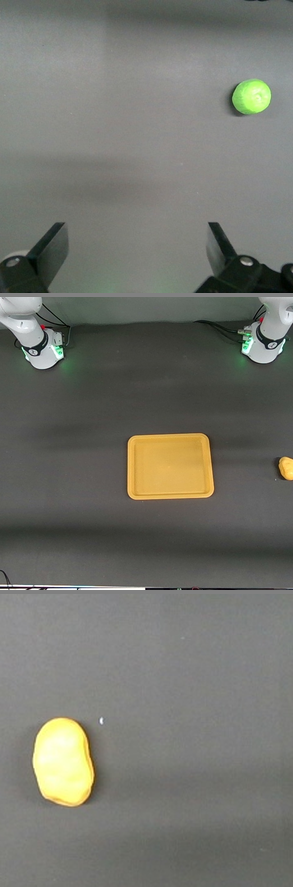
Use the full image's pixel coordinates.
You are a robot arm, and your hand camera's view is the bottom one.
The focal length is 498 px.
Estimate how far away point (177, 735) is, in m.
0.547
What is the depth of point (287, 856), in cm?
57.0
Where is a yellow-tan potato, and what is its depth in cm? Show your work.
Location: (63, 762)
Edges: (64, 717), (64, 805)
Size in the image = 805 − 717 = 88 px
True size ≈ 9.5 cm
Depth = focal length × true size ÷ size in the image = 498 × 9.5 ÷ 88 = 53.8 cm
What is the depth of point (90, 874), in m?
0.578
